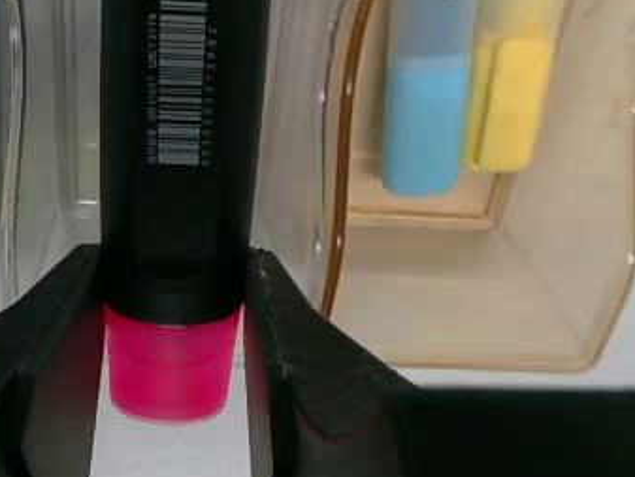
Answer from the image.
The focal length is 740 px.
The 3D distance between the surface at (298,102) and the surface at (485,183) comes to 2.8 inches.
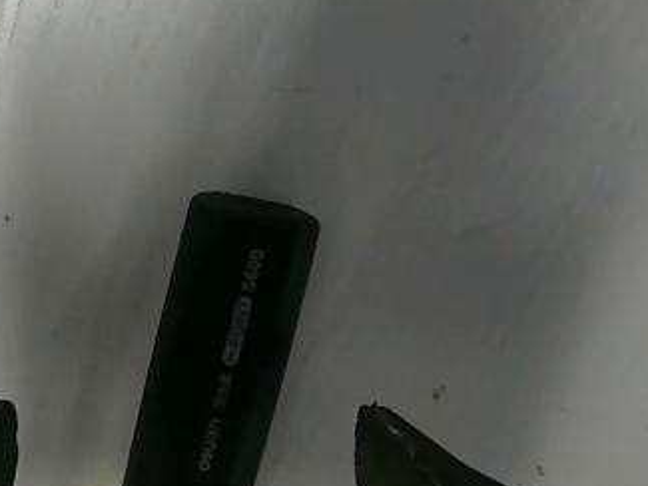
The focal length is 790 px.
The 3D distance between the surface at (645,321) and the surface at (8,56) comes to 5.3 inches.
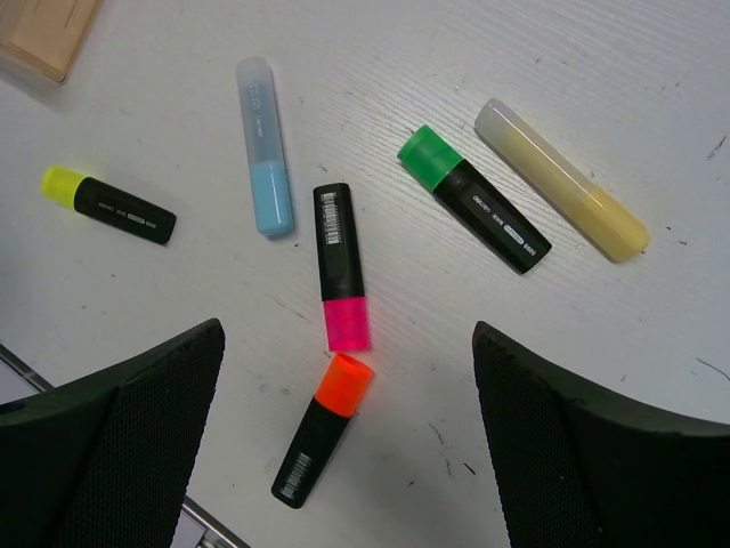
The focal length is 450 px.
The 3D distance between the surface at (76,102) and the surface at (616,49) comes to 14.8 inches.
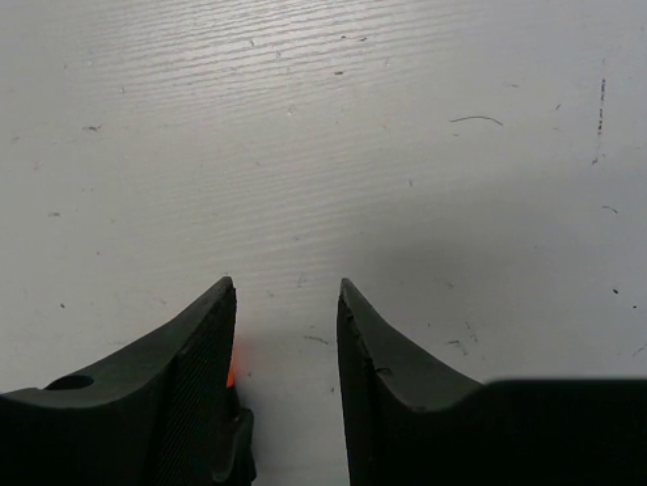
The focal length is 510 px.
The 3D distance between the surface at (495,260) and the surface at (283,415) comes to 6.7 inches.
